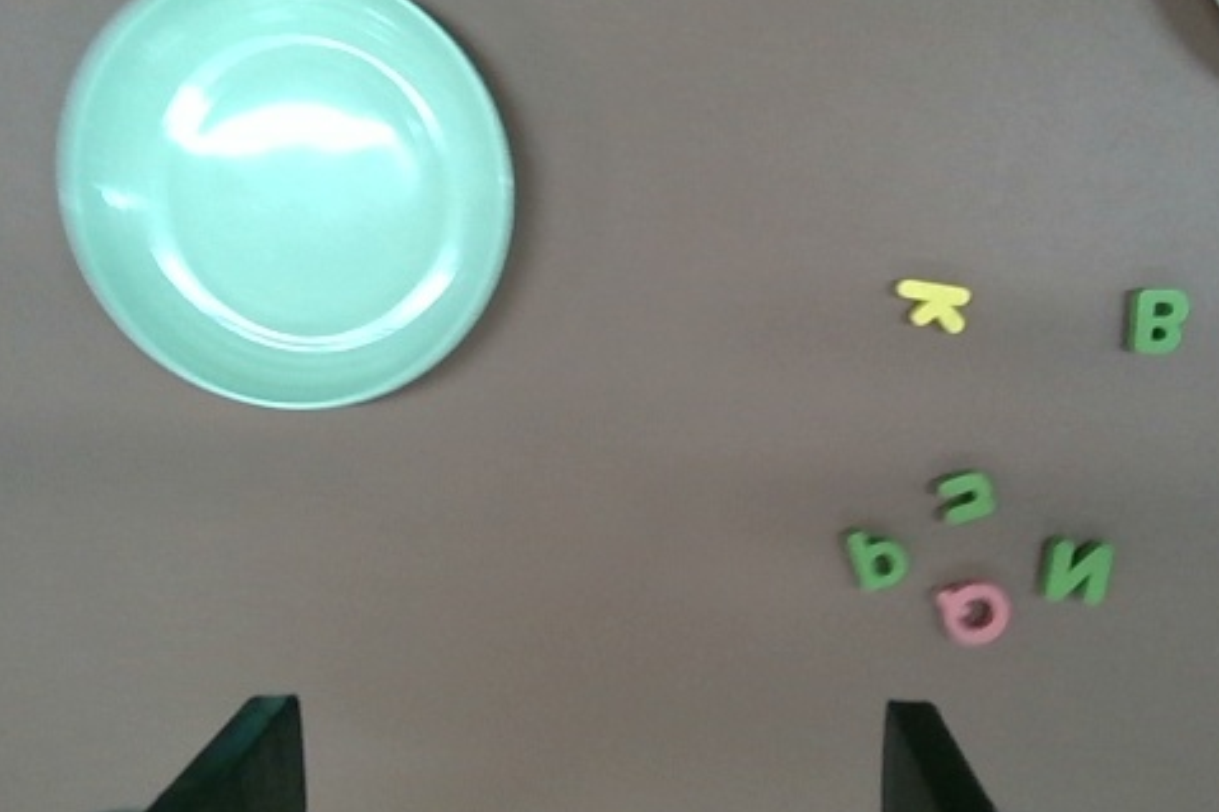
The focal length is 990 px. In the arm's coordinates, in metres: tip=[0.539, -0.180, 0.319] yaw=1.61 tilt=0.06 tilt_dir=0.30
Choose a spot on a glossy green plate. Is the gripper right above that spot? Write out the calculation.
Glossy green plate: pixel (286, 192)
Where the gripper would land: (623, 411)
Offset right in the image: about -0.155 m
Offset up in the image: about 0.109 m
Image right, in the arm's axes = (cos(yaw), sin(yaw)) = (cos(1.61), sin(1.61)) = (-0.039, 0.999)
Image up, in the arm's axes = (-sin(yaw), cos(yaw)) = (-0.999, -0.039)
Move = offset right * image right + offset up * image up = -0.155 * (-0.039, 0.999) + 0.109 * (-0.999, -0.039) = (-0.103, -0.159) m
New position = tip + move = (0.539, -0.180) + (-0.103, -0.159) = (0.436, -0.339) m
Distance to move = sqrt((-0.103)^2 + (-0.159)^2) = 0.189 m
Lined up (within 0.02 m)? 0.189 >= 0.02, so no
